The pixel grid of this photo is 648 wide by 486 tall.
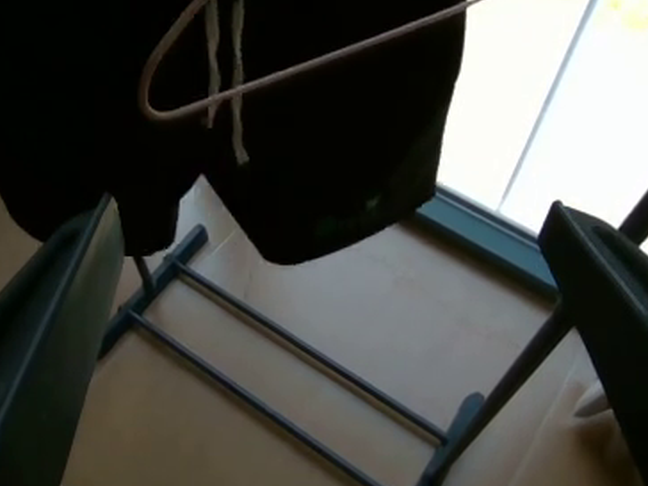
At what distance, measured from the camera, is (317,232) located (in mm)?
719

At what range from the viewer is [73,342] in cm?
11.1

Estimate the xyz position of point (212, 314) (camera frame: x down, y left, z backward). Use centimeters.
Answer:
(16.4, 25.9, -132.3)

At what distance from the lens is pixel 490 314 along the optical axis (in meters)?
1.32

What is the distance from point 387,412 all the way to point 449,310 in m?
0.28

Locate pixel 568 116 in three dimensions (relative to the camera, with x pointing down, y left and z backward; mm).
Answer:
(-235, -452, -1099)

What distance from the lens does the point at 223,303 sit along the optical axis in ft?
4.38

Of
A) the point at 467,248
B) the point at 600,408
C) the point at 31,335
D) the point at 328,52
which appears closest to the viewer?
the point at 31,335

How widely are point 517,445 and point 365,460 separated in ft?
1.00

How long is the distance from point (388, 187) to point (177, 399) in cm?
77.0

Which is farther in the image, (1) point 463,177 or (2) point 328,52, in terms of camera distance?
(1) point 463,177

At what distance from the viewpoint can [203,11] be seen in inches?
17.79

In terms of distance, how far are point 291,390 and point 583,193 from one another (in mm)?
721

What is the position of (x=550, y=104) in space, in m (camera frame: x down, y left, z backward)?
(-0.261, -0.424, -1.111)

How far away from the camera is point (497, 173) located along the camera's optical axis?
1.32m

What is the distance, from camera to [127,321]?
128.5 centimetres

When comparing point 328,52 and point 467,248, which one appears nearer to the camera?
point 328,52

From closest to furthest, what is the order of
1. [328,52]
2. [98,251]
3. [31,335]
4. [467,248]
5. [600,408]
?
[31,335], [98,251], [328,52], [600,408], [467,248]

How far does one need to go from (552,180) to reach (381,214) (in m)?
0.65

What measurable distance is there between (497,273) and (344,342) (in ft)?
1.32

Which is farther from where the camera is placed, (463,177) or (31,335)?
(463,177)

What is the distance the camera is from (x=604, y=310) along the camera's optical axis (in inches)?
4.48

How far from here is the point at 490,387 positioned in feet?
4.04
